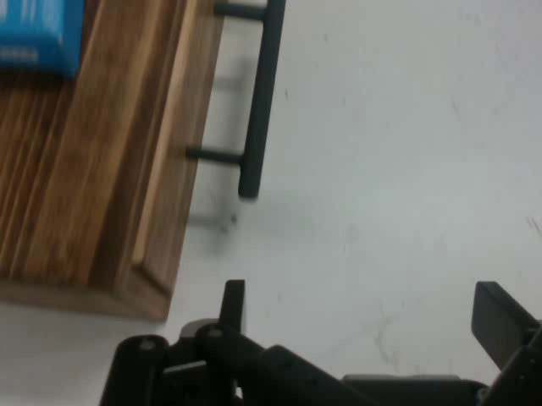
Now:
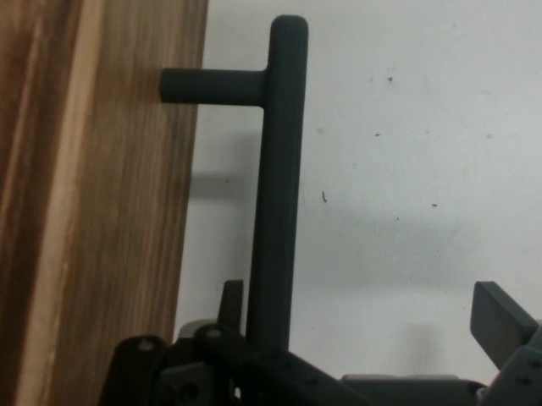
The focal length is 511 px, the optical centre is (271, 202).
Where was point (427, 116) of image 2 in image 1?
[344, 61]
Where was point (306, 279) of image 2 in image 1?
[273, 136]
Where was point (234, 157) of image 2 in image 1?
[236, 72]
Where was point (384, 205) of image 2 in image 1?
[318, 103]
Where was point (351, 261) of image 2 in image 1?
[298, 129]
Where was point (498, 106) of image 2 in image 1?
[381, 59]
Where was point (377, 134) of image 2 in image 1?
[317, 68]
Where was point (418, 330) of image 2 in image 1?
[331, 164]
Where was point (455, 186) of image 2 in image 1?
[356, 96]
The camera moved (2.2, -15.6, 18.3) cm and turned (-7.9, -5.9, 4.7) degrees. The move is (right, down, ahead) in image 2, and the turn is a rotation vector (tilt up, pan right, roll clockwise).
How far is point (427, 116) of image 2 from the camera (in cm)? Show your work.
Same point in image 1: (344, 61)
Lens distortion: small
With the camera's turn undone = (344, 61) rotated by (7.9, 5.9, -4.7) degrees = (388, -30)
Disparity in y = -30 − 116 = -146 px
Pixels from centre = -30 − 202 = -232 px
Depth = (focal length × move down − pixels from centre × move ahead) ÷ disparity = (511 × (-15.6) − (-232) × 18.3) ÷ (-146) = (-7971.6 − (-4245.6)) ÷ (-146) = -3726 ÷ (-146) = 25.5 cm
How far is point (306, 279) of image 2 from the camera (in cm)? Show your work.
Same point in image 1: (273, 136)
Lens distortion: small
With the camera's turn undone = (273, 136) rotated by (7.9, 5.9, -4.7) degrees = (318, 60)
Disparity in y = 60 − 279 = -219 px
Pixels from centre = 60 − 202 = -142 px
Depth = (focal length × move down − pixels from centre × move ahead) ÷ disparity = (511 × (-15.6) − (-142) × 18.3) ÷ (-219) = (-7971.6 − (-2598.6)) ÷ (-219) = -5373 ÷ (-219) = 24.5 cm
